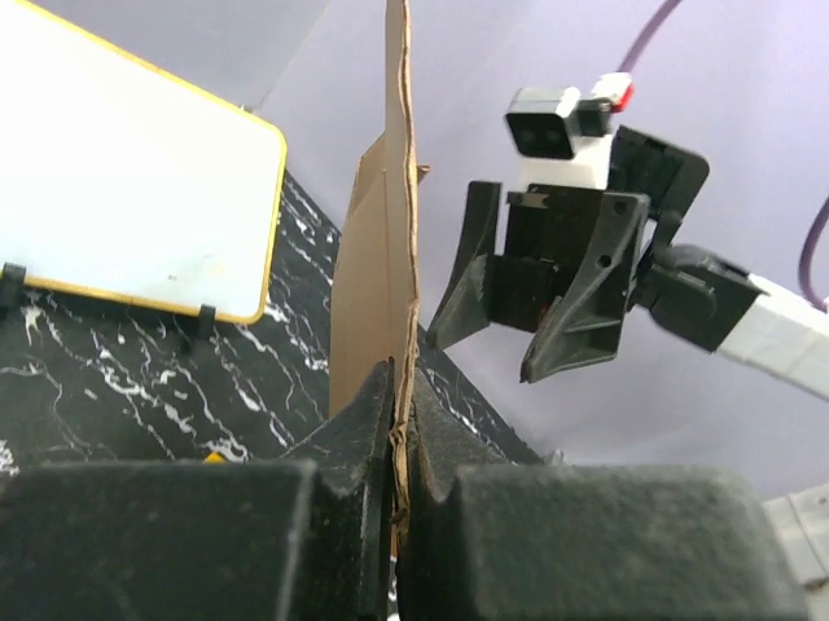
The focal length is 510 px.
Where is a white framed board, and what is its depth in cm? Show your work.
Position in the image: (143, 181)
Endpoints: (107, 298), (148, 63)
Span in the image = √((148 - 107)² + (298 - 63)²) = 239 px
Physical span ≈ 21.0 cm
Distance = focal length × physical span / span in the image = 510 × 21.0 / 239 = 44.8 cm
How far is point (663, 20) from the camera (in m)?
0.591
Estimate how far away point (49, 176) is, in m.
0.386
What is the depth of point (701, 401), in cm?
70.7
